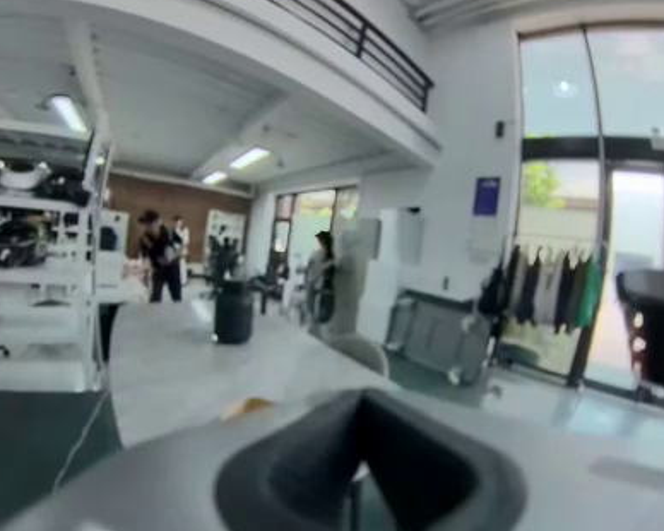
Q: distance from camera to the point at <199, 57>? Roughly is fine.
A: 1.8 metres
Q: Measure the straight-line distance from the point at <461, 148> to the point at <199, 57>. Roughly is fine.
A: 3.0 metres
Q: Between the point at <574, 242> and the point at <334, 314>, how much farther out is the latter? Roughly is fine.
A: 1.8 metres
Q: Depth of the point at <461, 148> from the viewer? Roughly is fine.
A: 2.8 metres
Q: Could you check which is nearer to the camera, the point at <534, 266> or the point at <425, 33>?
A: the point at <534, 266>
